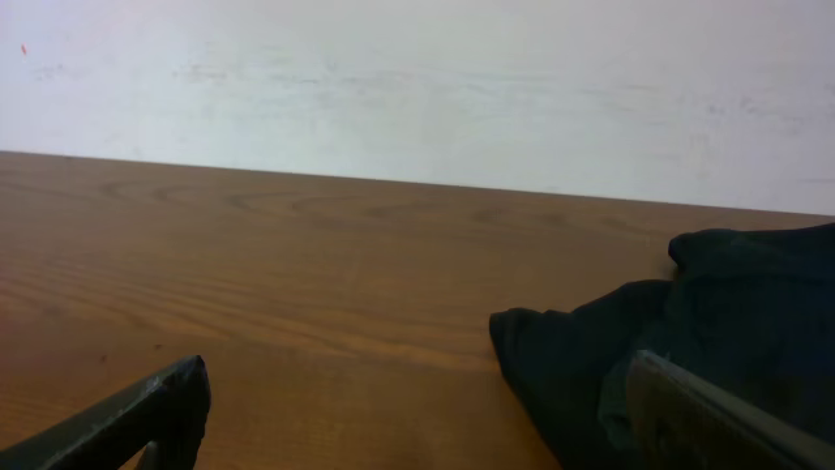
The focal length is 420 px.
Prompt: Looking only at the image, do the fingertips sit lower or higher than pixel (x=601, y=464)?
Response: higher

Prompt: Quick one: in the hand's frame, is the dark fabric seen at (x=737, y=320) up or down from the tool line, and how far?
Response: down 110 millimeters

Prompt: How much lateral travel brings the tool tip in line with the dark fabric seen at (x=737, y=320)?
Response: right 230 millimeters

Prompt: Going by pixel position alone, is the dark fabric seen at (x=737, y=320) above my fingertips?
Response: yes

